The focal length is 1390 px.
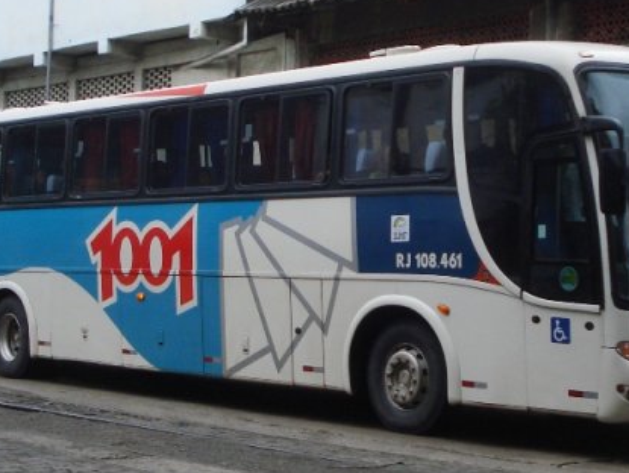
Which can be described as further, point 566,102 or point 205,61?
point 205,61

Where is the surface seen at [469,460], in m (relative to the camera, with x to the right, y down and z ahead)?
(1.06, 1.53, 9.48)

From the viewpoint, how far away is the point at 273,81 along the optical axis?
1222 centimetres

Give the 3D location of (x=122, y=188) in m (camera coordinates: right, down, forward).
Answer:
(-1.90, -0.47, 13.74)

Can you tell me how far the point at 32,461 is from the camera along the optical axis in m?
8.99

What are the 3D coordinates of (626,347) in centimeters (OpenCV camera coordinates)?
(210, 75, 929)

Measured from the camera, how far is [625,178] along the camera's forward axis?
9270 mm

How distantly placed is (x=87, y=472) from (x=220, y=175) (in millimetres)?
4520

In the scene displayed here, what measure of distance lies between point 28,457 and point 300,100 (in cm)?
416

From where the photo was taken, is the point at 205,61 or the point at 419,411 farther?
the point at 205,61

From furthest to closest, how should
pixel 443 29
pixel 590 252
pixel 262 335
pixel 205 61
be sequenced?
pixel 205 61 → pixel 443 29 → pixel 262 335 → pixel 590 252

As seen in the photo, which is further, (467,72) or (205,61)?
(205,61)

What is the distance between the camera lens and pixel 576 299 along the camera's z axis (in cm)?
951

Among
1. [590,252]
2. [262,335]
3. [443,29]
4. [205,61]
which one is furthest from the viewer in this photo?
[205,61]

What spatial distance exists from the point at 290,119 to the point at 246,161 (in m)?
0.63

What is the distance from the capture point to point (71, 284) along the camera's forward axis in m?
14.5

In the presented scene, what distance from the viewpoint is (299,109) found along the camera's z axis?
470 inches

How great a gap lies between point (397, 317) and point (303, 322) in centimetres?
108

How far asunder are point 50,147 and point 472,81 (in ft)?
19.5

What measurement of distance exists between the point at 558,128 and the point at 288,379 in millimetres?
3577

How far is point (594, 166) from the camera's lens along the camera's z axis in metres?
9.43

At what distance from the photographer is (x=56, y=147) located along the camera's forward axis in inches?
580

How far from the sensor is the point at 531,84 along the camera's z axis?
9.95 meters
